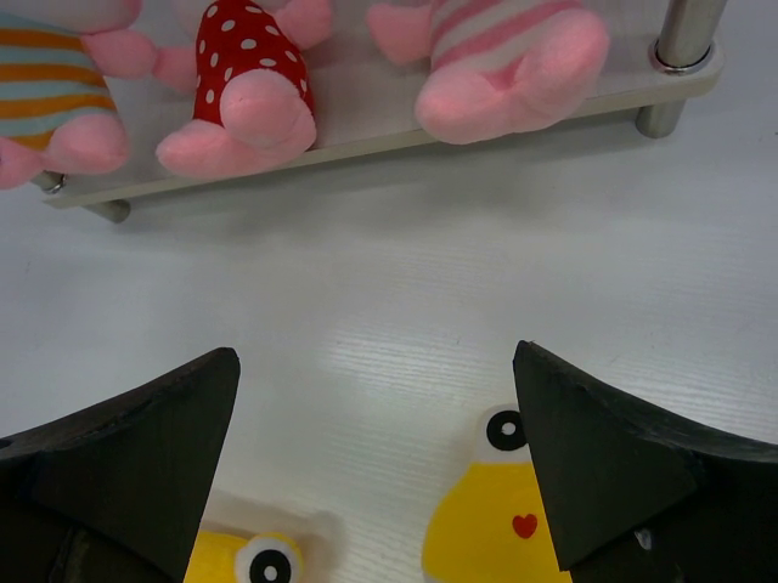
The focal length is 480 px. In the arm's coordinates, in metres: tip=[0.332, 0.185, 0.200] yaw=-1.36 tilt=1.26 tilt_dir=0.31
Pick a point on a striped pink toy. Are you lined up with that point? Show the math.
Striped pink toy: pixel (517, 63)
Spot straight below the gripper: (470, 418)
Error right in the picture ≈ 0.055 m
Error up in the picture ≈ 0.145 m
Picture right, in the arm's axes = (cos(yaw), sin(yaw)) = (cos(-1.36), sin(-1.36)) = (0.209, -0.978)
Picture up, in the arm's axes = (-sin(yaw), cos(yaw)) = (0.978, 0.209)
Move = error right · picture right + error up · picture up = 0.055 · (0.209, -0.978) + 0.145 · (0.978, 0.209) = (0.153, -0.023) m
Goal = tip + move = (0.332, 0.185) + (0.153, -0.023) = (0.485, 0.162) m
Length of the move = √(0.153² + (-0.023)²) = 0.155 m
Lined up (within 0.02 m)? 0.155 ≥ 0.02, so no
